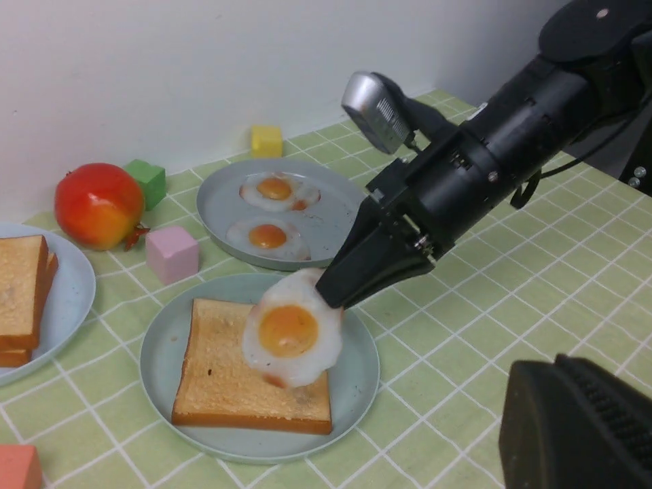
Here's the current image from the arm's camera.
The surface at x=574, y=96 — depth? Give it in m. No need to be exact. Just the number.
0.37

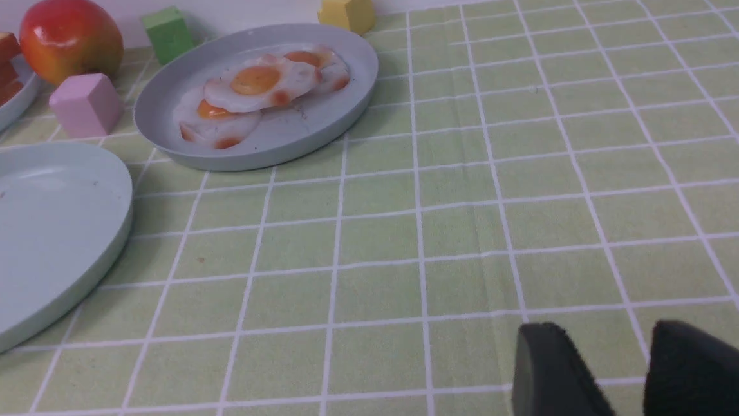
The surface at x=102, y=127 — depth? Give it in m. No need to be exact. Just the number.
0.45

